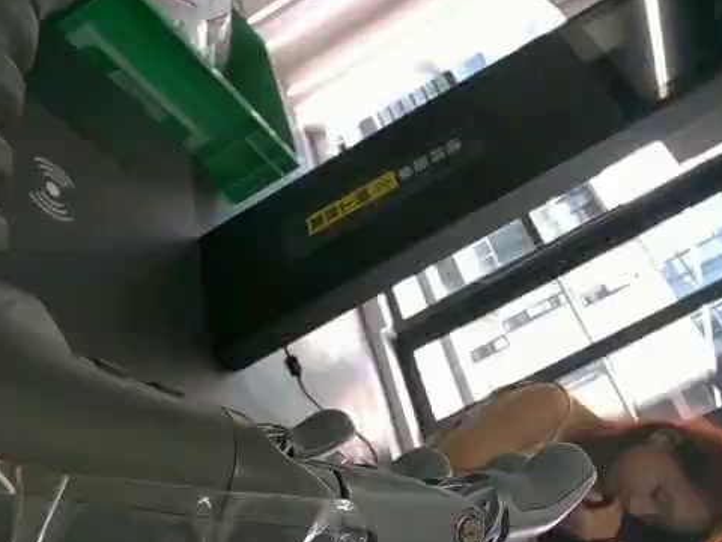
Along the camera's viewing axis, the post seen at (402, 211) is 21.7 in out.
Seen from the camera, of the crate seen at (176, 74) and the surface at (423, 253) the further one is the crate seen at (176, 74).
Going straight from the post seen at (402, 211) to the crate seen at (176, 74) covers 12.3 in.
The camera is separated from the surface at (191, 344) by 21.5 in.
